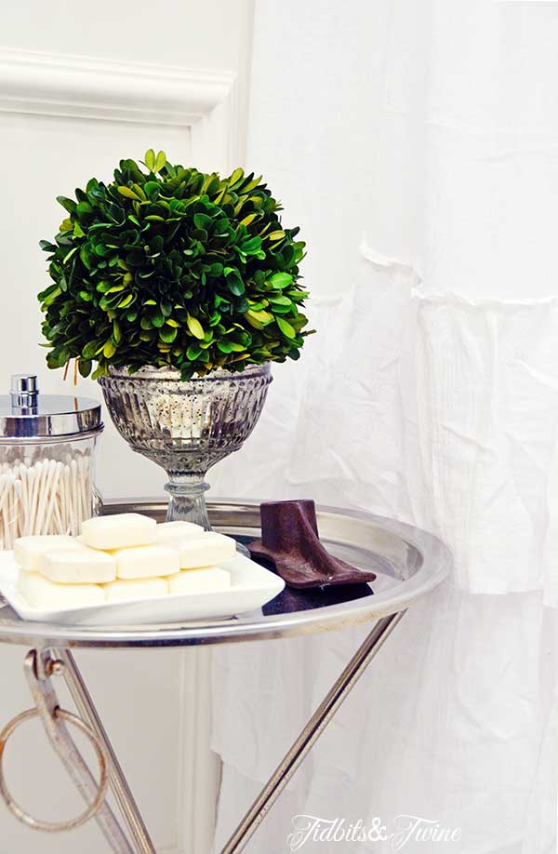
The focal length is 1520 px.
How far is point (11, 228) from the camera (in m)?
1.54
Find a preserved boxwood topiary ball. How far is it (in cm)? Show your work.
Location: (173, 274)
Endpoints: (50, 274), (298, 273)
Span in pixels = √((298 - 50)² + (274 - 273)²) = 248 px
Actual span ≈ 20.6 cm
Depth = focal length × actual span / span in pixels = 1520 × 20.6 / 248 = 126.3 cm
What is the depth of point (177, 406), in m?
1.29
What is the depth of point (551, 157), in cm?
126.3
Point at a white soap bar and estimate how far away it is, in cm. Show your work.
Location: (57, 593)
Endpoints: (18, 586), (104, 599)
Span in pixels = √((104 - 18)² + (599 - 586)²) = 87 px
Actual span ≈ 6.5 cm
Depth = focal length × actual span / span in pixels = 1520 × 6.5 / 87 = 113.6 cm
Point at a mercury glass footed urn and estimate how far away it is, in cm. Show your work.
Location: (186, 423)
Endpoints: (110, 414), (251, 431)
Span in pixels = √((251 - 110)² + (431 - 414)²) = 142 px
Actual span ≈ 12.2 cm
Depth = focal length × actual span / span in pixels = 1520 × 12.2 / 142 = 130.6 cm
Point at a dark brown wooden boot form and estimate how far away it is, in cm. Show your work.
Location: (300, 548)
Endpoints: (259, 511), (361, 583)
Span in pixels = √((361 - 259)² + (583 - 511)²) = 125 px
Actual span ≈ 10.7 cm
Depth = focal length × actual span / span in pixels = 1520 × 10.7 / 125 = 130.1 cm
